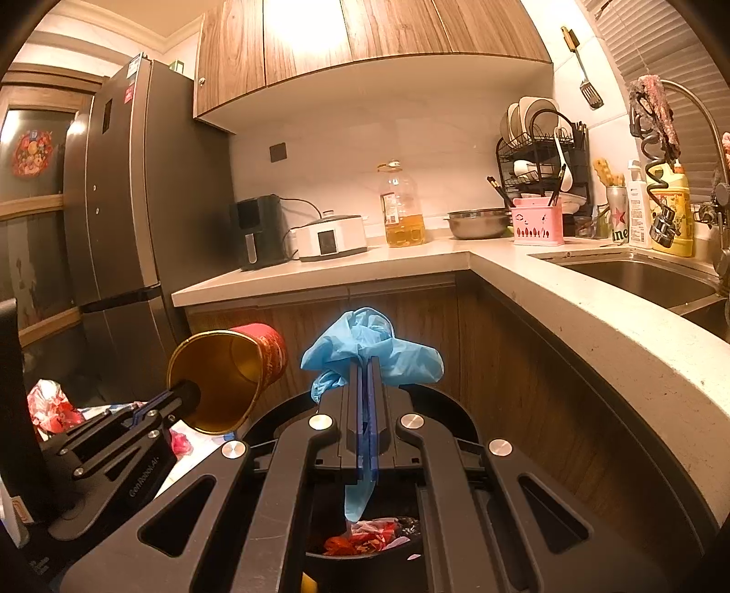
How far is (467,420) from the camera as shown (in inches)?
8.73

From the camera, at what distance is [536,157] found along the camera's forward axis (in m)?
0.739

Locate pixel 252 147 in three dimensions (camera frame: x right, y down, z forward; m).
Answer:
(-0.563, -0.770, 1.213)

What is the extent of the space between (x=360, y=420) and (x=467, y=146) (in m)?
1.349

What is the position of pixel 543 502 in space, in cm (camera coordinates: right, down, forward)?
(4.5, 5.2, 4.6)

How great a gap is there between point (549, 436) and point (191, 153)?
1.421 meters

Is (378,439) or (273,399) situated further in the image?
(273,399)

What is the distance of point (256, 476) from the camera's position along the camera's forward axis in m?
0.064

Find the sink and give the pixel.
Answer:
(639, 278)

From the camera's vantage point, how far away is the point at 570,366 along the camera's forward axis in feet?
0.863

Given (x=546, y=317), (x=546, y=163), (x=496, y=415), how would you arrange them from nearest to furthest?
(x=546, y=317), (x=496, y=415), (x=546, y=163)

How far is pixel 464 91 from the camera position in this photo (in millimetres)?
1015

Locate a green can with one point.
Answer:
[617,214]

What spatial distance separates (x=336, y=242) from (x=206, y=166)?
74.0 centimetres

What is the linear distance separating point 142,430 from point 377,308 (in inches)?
27.25

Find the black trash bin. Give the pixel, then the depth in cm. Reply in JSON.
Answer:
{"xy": [437, 402], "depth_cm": 27.0}

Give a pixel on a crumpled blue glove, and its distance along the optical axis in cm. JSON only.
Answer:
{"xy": [369, 346], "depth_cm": 12.2}

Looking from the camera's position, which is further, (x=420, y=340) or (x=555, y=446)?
(x=420, y=340)

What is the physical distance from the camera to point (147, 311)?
2.402 ft

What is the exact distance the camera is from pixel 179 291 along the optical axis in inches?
34.33

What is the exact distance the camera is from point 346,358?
0.123m
